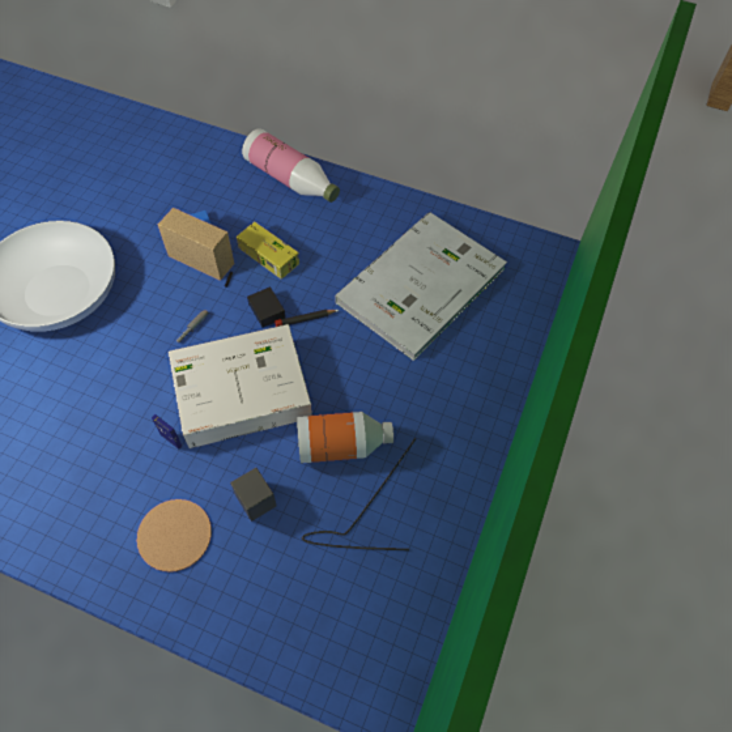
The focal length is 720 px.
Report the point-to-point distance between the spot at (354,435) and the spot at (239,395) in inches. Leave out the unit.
7.1
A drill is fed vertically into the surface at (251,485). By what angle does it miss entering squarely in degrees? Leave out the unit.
0
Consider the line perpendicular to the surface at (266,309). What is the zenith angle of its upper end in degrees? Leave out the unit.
1
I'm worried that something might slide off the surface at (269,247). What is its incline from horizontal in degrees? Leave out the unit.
0
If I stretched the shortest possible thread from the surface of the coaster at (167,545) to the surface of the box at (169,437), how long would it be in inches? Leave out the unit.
3.0
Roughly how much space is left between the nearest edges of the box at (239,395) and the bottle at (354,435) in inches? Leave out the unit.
0.5
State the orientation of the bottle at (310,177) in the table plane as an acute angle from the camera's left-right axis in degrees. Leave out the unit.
39
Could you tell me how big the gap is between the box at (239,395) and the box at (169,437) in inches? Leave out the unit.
0.4
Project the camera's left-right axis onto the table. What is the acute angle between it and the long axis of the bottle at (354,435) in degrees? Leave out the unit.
6
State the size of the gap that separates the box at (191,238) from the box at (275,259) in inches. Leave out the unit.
1.1
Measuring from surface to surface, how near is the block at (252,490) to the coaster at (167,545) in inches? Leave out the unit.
1.8
